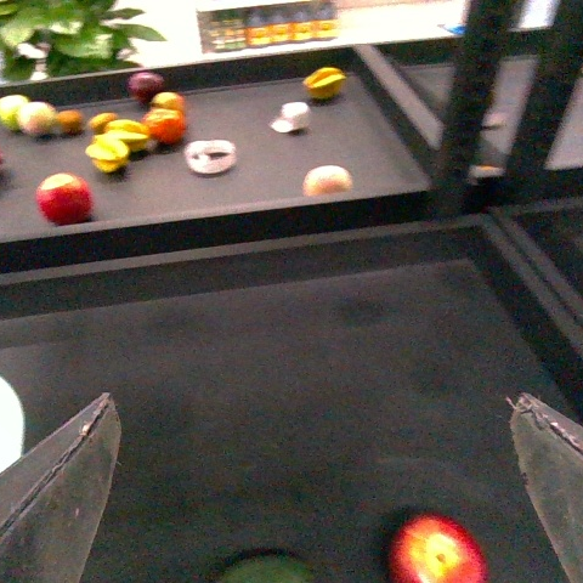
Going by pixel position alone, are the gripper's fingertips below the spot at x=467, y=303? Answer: Yep.
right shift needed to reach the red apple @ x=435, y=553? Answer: yep
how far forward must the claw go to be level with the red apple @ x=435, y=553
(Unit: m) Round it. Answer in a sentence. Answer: Moving straight along its axis, the tool tip reaches the level of the red apple @ x=435, y=553 after 0.16m.
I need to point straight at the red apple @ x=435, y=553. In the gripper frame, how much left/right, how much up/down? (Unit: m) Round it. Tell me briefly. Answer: You'd move 0.13m right and 0.31m down.
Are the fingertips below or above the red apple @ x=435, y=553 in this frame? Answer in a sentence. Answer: In the frame, the fingertips are above the red apple @ x=435, y=553.
